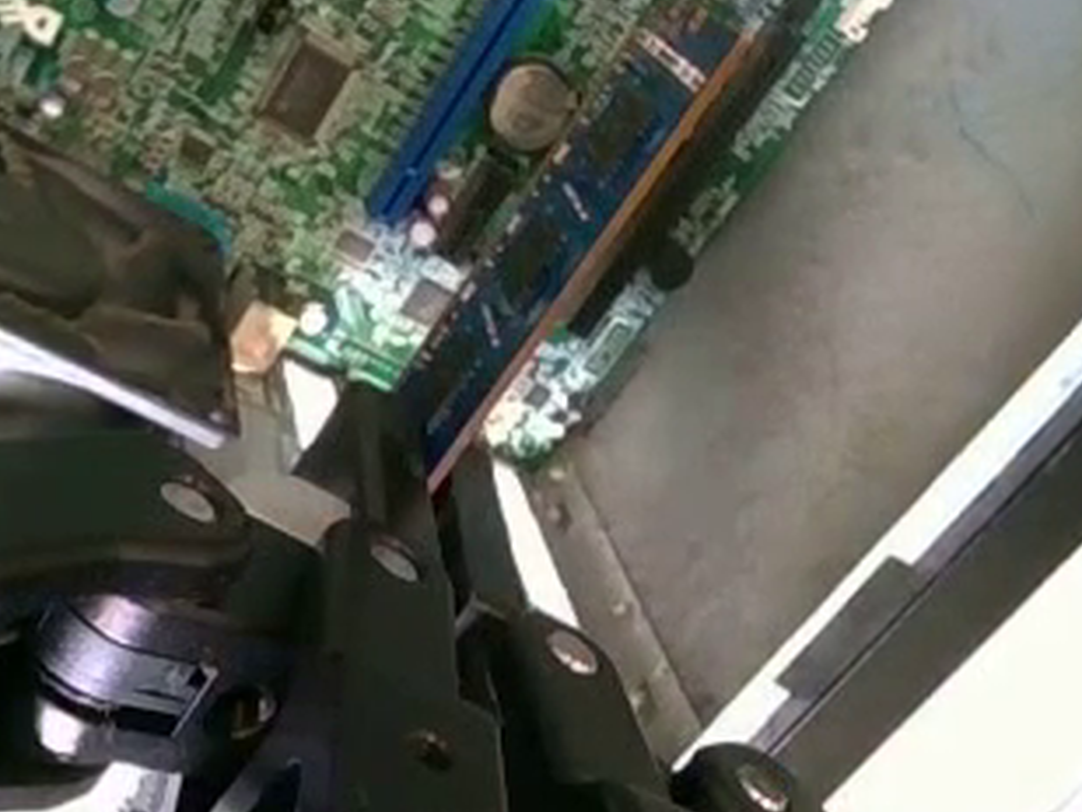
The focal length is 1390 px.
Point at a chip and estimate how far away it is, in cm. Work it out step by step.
Pixel: (309, 85)
Edge pixels: (284, 127), (327, 51)
Apparent size = sqrt((327 - 284)**2 + (127 - 51)**2) = 87 px
Physical size ~ 2.0 cm
Distance from the camera = focal length * physical size / apparent size = 1390 * 2.0 / 87 = 32.0 cm
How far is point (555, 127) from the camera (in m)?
0.334
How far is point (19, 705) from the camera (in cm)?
11.1
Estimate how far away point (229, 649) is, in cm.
11.3
